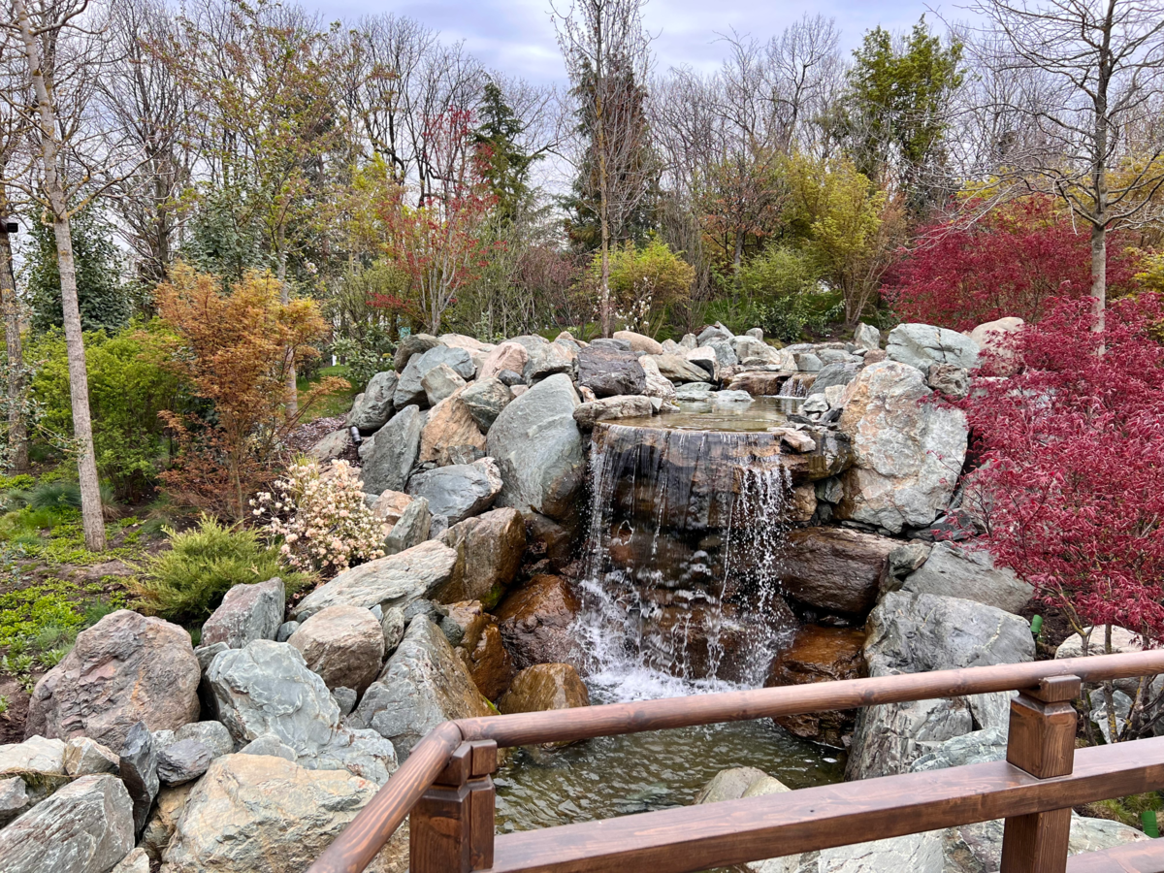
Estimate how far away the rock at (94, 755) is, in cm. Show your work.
Edges: (63, 757), (119, 757)
True size: about 25.1 cm
Size in pixels = 119 - 63 = 56 px
Focal length: about 650 px
Depth = focal length * true size / size in pixels = 650 * 25.1 / 56 = 291.3 cm
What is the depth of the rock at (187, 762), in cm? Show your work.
Edges: (157, 758), (212, 758)
True size: about 26.2 cm
Size in pixels = 212 - 157 = 55 px
Depth = focal length * true size / size in pixels = 650 * 26.2 / 55 = 309.6 cm
